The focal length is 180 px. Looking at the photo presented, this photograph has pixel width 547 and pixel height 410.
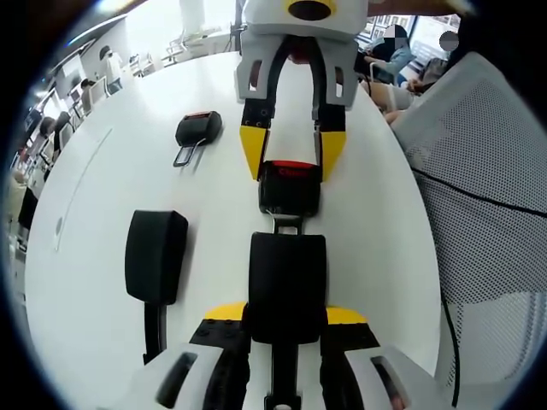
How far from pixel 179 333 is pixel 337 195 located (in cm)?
18.7

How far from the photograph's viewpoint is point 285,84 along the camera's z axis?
260 mm

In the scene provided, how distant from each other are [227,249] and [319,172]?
0.328 feet

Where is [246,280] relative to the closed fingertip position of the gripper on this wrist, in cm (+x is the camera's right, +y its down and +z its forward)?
(-3.1, -1.1, 1.4)

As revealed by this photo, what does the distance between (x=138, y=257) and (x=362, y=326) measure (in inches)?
6.08

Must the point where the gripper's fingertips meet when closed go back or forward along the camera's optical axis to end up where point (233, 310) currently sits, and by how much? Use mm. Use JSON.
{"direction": "back", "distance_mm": 22}

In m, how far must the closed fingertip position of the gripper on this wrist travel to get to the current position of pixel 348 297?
0.051

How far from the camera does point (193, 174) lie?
16.8 centimetres

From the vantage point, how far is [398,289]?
0.130m

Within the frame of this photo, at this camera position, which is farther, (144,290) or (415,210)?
(415,210)

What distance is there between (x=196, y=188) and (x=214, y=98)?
0.185 meters

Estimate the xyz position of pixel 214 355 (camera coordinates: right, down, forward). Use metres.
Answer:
(-0.027, 0.055, 0.053)

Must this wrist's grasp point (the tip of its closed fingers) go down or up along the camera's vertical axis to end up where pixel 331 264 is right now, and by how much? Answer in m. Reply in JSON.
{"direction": "up", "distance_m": 0.022}

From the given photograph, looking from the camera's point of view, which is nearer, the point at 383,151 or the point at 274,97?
the point at 274,97

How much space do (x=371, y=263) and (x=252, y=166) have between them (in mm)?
133

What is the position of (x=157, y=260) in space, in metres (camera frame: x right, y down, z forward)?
(-0.090, 0.030, 0.106)

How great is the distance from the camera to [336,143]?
13.6 cm

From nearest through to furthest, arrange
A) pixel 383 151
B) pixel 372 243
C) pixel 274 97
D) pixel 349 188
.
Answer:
pixel 274 97
pixel 372 243
pixel 349 188
pixel 383 151

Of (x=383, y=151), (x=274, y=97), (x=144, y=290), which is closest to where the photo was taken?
(x=144, y=290)

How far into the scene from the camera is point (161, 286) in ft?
0.338

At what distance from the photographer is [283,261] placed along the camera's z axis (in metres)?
0.116

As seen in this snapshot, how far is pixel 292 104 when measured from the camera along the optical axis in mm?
228

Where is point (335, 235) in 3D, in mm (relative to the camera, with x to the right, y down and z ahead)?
(45, 14, 149)

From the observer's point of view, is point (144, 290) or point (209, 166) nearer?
point (144, 290)

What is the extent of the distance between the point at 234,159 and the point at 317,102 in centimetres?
10.1

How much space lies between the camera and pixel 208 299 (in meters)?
0.122

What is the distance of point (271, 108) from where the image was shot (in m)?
0.123
